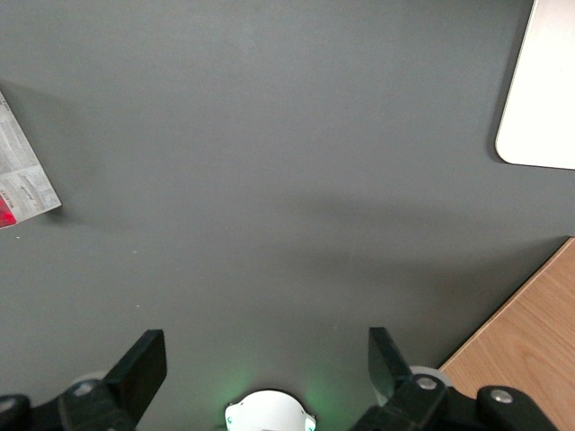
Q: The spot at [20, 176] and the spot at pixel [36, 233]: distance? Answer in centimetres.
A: 12.9
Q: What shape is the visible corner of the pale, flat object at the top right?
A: Rounded
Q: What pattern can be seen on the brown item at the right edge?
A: It has a wood-grain pattern.
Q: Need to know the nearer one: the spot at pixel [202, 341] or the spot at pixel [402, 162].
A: spot at pixel [402, 162]
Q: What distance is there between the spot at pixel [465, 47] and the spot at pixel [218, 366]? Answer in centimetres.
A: 69.8
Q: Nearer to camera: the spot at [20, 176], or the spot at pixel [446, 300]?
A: spot at [20, 176]
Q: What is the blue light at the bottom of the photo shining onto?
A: The glow at the bottom is green rather than blue, and it falls on the grey surface.
